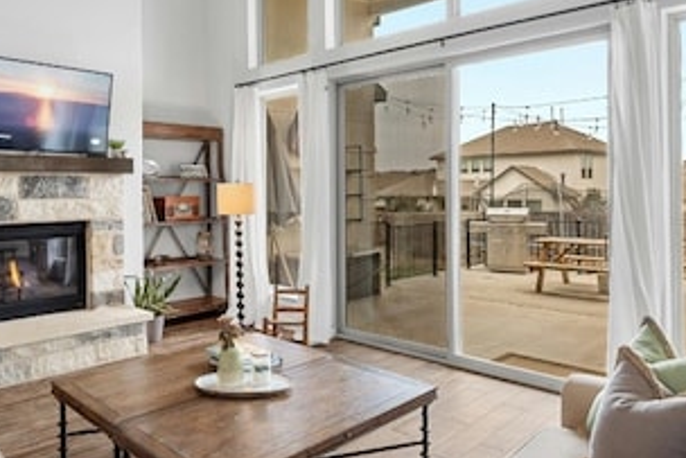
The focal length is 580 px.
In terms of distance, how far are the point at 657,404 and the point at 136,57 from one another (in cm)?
443

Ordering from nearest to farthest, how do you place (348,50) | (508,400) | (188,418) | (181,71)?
(188,418) < (508,400) < (348,50) < (181,71)

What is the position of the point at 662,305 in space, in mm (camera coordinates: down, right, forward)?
(398, 1693, 3361)

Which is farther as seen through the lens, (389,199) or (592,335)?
(389,199)

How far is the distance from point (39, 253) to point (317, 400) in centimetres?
302

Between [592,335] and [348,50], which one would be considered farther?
[348,50]

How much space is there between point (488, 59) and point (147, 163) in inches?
117

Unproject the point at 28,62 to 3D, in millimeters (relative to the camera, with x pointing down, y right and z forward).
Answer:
(-1221, -2307, 3977)

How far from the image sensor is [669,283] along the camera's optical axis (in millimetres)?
3373

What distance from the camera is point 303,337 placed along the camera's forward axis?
15.3 feet

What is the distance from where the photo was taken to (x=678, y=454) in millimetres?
1596

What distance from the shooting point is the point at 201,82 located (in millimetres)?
5877

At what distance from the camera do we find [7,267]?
4.12 metres

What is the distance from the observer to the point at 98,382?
2420 mm

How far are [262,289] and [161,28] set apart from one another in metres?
2.74

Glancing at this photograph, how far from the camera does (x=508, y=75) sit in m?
4.05

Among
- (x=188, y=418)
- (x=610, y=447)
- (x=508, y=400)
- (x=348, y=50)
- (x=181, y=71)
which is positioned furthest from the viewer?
(x=181, y=71)

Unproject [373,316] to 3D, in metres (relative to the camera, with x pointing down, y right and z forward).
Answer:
(0.72, 0.22, 4.99)

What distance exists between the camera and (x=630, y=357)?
74.3 inches

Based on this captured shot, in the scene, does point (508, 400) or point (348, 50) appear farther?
point (348, 50)

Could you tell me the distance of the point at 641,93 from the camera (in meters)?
3.33

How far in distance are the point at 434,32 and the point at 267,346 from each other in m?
2.59

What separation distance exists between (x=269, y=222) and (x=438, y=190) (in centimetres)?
195
